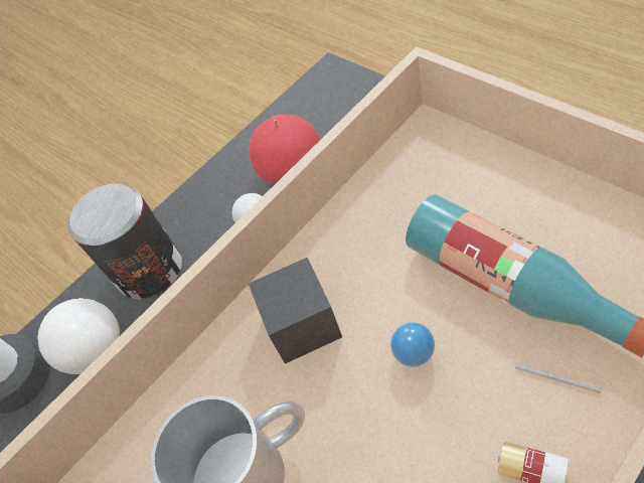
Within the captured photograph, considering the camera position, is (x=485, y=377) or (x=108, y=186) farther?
(x=108, y=186)

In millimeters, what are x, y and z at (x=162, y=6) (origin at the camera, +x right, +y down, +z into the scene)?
(-549, -811, 2223)

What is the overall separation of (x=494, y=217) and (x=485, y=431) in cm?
22.5

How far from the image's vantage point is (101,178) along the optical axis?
178.0cm

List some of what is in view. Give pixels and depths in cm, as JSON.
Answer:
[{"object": "battery", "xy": [531, 464], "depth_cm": 48.3}, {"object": "mug", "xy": [221, 443], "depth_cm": 56.6}, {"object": "ball", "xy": [413, 344], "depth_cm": 54.7}]

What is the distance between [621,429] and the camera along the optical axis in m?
0.508

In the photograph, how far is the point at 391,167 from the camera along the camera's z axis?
71.8 cm

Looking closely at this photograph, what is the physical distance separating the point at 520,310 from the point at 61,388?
0.449 metres

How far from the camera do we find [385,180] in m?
0.709

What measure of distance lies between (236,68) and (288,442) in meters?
1.572

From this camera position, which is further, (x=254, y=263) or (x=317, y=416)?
(x=254, y=263)

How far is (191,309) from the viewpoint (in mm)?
612

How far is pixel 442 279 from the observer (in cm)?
62.2

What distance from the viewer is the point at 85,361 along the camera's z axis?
60.1 cm

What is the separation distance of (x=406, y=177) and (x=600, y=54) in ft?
4.133

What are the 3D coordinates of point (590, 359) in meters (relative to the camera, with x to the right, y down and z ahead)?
(0.235, 0.104, 0.546)

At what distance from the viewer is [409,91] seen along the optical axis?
730mm
